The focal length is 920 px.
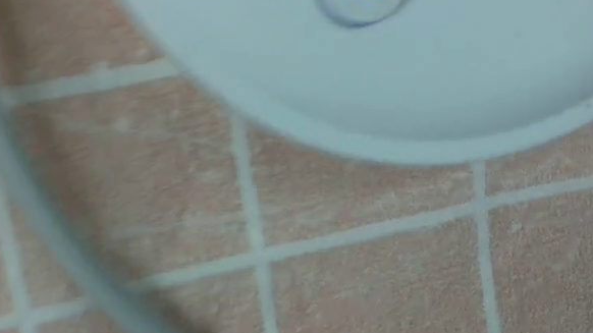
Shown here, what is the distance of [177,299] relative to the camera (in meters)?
0.196

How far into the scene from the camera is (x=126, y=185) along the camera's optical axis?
0.190 meters

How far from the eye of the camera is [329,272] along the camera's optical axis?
20.3 cm

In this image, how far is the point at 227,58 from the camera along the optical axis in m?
0.166

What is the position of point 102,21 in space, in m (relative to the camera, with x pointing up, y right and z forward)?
(0.029, -0.039, 0.187)

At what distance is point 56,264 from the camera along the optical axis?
7.43 inches

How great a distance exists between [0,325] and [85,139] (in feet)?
0.139

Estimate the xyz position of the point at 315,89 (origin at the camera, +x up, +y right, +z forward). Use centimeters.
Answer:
(1.4, 0.3, 17.3)

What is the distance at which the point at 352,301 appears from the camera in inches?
8.09

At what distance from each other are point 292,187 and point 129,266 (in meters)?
0.039

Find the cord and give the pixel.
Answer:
[45,221]

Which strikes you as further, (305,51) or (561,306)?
(561,306)

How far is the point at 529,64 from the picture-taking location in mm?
183

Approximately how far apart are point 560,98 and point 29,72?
10.5cm

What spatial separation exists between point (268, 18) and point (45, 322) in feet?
0.258

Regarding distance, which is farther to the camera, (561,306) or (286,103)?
(561,306)

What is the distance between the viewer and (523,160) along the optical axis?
21.0cm
